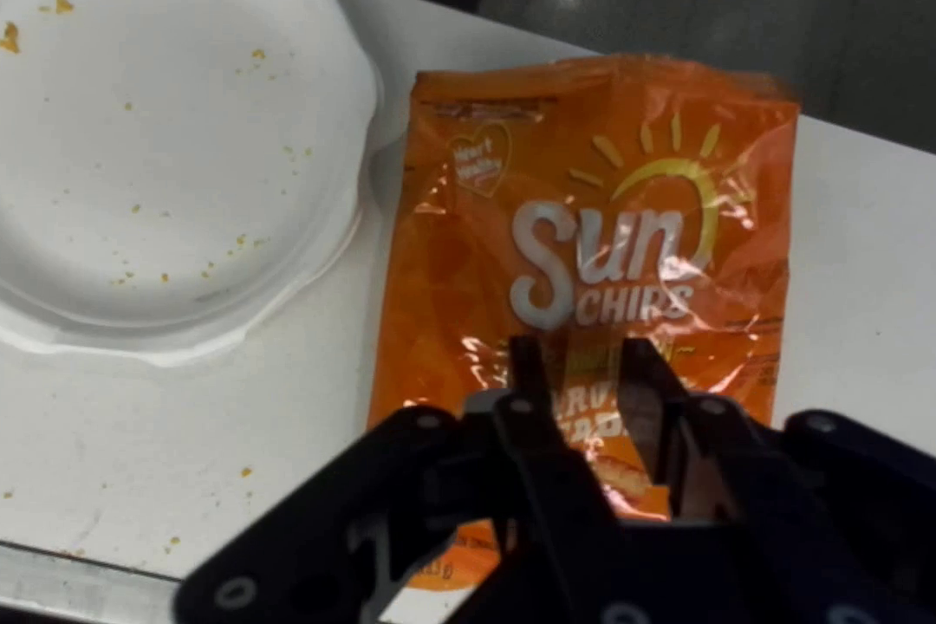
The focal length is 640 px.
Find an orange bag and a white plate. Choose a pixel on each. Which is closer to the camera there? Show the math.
Orange bag: pixel (591, 232), depth ≈ 15.6 cm
White plate: pixel (183, 109), depth ≈ 20.2 cm
Depths: 15.6 < 20.2
Closer to the camera: orange bag
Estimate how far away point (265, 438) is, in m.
0.202
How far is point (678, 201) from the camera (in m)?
0.157
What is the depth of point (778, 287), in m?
0.172
